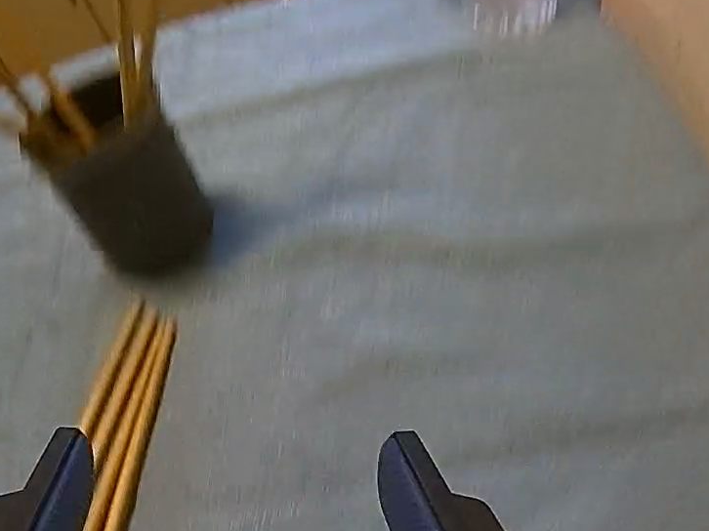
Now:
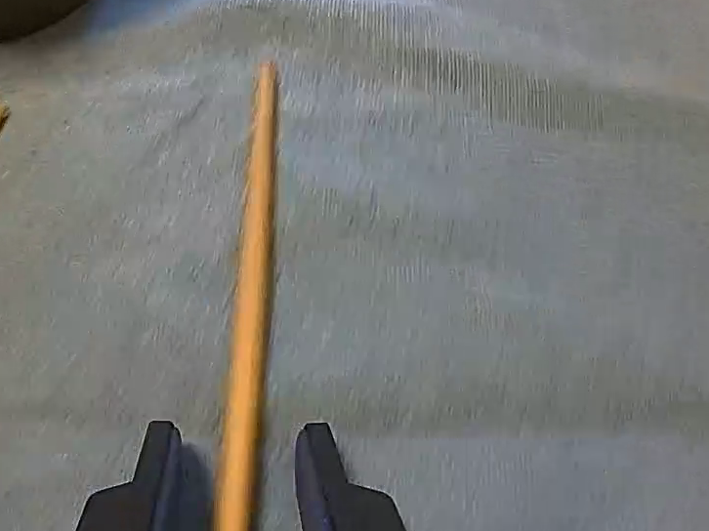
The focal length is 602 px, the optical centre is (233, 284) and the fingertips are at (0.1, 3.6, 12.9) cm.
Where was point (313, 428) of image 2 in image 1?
[402, 436]
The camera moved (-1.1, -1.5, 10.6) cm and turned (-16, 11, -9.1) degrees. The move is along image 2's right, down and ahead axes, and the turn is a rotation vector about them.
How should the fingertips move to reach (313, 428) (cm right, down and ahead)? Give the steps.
Same point in image 1: (402, 436)
Lens distortion: too large to triangulate
Estimated depth ≈ 12.1 cm
Right of the camera = (x − centre x) × depth ÷ focal length = (313 − 233) × 12.1 ÷ 602 = 1.6 cm
Down from the camera = (y − centre y) × depth ÷ focal length = (428 − 284) × 12.1 ÷ 602 = 2.9 cm
Offset = (right, down, depth) − fingertips = (1.6, 2.9, 12.1) − (0.1, 3.6, 12.9) = (1.5, -0.7, -0.8) cm
Between the fingers? yes
